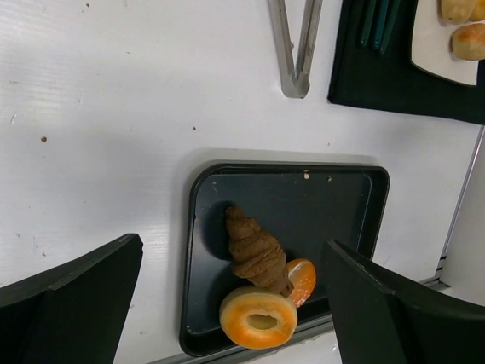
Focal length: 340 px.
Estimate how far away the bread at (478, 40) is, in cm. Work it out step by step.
Real span: about 5.1 cm
Edges: (478, 24), (478, 60)
Span in pixels = 60 - 24 = 36 px
Distance = focal length * real span / span in pixels = 340 * 5.1 / 36 = 48.2 cm
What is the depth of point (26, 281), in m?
0.085
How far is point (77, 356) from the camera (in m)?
0.089
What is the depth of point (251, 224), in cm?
37.8
